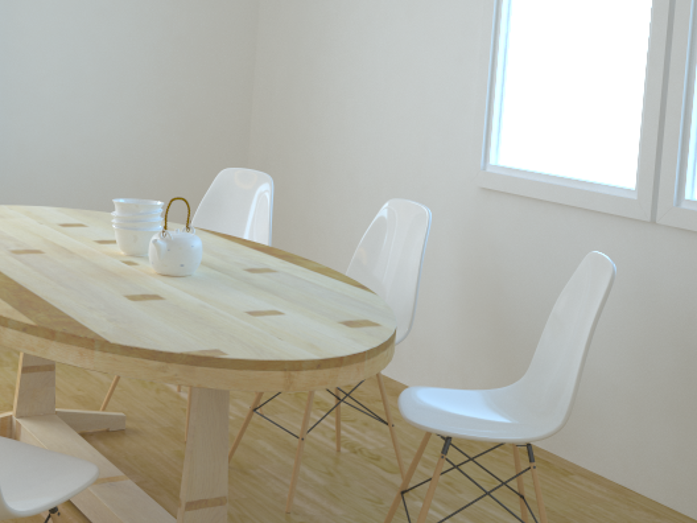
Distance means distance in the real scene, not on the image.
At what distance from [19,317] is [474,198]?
2386 millimetres

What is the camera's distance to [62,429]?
3.84 meters

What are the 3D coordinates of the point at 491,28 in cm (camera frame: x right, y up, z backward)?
(55, 89, -442)

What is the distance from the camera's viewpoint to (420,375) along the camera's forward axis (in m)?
4.96

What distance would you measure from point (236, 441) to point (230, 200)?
1039 mm

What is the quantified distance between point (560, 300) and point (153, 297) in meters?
1.09

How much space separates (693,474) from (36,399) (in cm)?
213

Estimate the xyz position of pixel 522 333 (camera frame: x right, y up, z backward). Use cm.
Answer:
(65, -26, -443)

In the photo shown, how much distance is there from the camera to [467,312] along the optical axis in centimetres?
468

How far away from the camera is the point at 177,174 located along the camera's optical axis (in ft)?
19.5

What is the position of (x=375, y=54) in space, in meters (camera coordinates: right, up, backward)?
(0.12, 0.92, -5.15)

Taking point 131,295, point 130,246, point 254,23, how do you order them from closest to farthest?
point 131,295, point 130,246, point 254,23

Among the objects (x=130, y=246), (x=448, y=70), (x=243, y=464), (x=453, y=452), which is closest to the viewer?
(x=130, y=246)

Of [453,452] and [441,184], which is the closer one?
[453,452]

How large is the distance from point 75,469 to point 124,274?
817 mm

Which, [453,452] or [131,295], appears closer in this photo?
[131,295]

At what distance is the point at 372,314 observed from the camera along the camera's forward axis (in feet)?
9.57

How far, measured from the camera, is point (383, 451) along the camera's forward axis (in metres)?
4.19

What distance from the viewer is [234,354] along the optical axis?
244cm

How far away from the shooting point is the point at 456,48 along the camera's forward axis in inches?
184

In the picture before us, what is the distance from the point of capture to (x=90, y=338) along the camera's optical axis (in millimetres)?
2480

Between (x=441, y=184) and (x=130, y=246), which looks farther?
(x=441, y=184)

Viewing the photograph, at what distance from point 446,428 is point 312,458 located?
1193 millimetres
